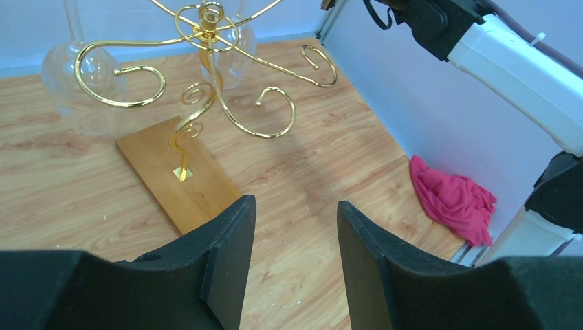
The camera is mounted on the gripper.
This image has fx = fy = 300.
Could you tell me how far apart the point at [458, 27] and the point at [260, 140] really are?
~0.405 m
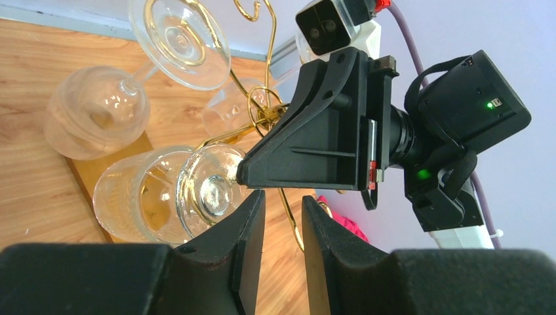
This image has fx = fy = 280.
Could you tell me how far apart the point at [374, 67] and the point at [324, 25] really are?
~0.062 m
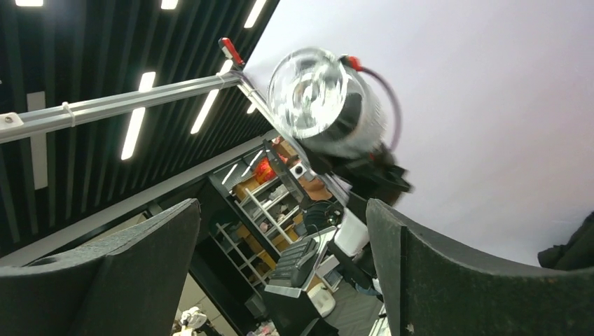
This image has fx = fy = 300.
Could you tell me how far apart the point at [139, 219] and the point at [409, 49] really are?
~4.007 m
